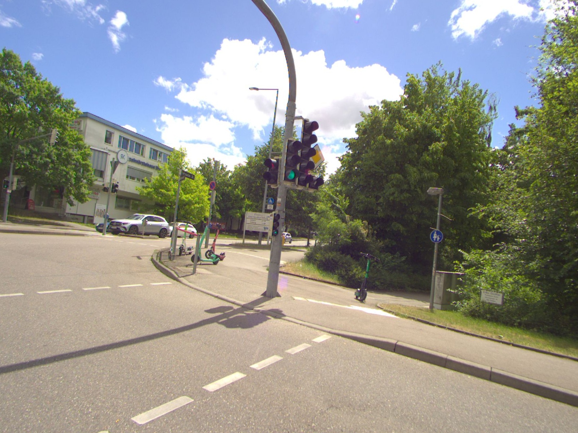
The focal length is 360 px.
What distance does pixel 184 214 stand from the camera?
140ft

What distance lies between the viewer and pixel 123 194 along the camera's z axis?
41.9 m

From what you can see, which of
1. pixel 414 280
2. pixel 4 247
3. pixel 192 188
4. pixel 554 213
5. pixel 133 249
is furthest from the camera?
pixel 192 188

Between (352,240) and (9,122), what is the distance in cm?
2602

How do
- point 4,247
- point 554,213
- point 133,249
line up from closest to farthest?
point 554,213 → point 4,247 → point 133,249

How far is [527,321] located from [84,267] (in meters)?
11.3

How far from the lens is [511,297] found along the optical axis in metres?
10.1

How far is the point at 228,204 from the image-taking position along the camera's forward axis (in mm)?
54606

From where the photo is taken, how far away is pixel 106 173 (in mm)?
37219

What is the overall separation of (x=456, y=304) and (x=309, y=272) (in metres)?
5.88

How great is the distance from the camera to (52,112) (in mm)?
26990

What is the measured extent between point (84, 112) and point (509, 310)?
128ft

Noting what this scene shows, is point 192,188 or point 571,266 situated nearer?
point 571,266

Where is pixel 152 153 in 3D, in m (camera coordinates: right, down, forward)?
(-16.89, -7.49, 44.27)

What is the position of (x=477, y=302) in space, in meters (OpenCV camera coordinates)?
(5.57, 2.46, 10.45)

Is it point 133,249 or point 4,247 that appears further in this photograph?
point 133,249

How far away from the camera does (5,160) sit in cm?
2532

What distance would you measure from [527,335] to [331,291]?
527 centimetres

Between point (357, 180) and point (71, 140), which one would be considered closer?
point (357, 180)

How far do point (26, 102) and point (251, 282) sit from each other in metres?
33.8

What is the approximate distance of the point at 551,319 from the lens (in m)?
8.95

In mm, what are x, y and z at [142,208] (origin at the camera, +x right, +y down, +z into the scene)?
(-17254, -883, 42197)

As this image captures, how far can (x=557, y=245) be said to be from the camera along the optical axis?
9278mm
